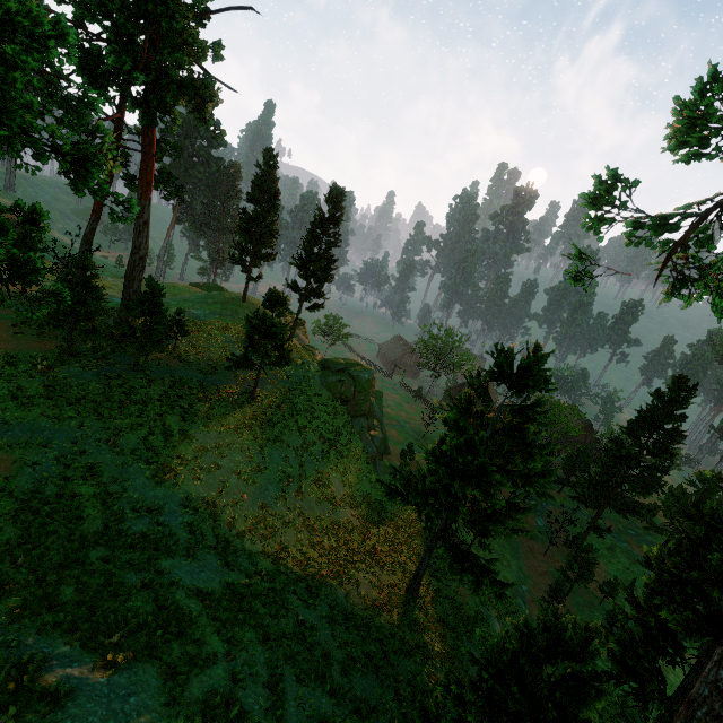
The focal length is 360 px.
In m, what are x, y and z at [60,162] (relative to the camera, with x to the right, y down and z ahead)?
(-6.62, -4.39, 7.95)

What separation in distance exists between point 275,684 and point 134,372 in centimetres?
1934

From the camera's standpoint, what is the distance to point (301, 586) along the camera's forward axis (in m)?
17.5

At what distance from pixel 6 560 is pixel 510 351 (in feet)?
73.4

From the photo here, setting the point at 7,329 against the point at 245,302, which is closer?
the point at 7,329

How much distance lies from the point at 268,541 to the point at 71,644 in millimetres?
10640

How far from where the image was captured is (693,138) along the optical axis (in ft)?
43.4

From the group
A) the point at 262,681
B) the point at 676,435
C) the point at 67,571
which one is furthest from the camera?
the point at 676,435

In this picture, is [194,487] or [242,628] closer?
[242,628]

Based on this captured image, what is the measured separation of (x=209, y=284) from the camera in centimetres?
6219

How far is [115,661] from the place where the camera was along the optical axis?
9.80m

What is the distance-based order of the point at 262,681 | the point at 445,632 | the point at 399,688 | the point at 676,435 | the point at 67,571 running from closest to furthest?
the point at 262,681 → the point at 67,571 → the point at 399,688 → the point at 445,632 → the point at 676,435

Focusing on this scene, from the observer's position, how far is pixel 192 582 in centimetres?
1430

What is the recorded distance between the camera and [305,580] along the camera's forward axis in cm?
1808

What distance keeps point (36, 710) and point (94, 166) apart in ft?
41.1

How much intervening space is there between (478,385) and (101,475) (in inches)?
745

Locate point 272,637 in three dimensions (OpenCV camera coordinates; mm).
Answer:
(-3235, 10076, 13188)

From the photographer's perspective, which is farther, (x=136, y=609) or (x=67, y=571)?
(x=67, y=571)

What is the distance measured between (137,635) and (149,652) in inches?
25.9

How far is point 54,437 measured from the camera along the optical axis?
56.4 ft

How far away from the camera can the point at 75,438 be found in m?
17.6

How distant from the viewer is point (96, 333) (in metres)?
22.0

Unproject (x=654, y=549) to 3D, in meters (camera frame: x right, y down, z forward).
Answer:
(13.18, 8.46, 16.25)
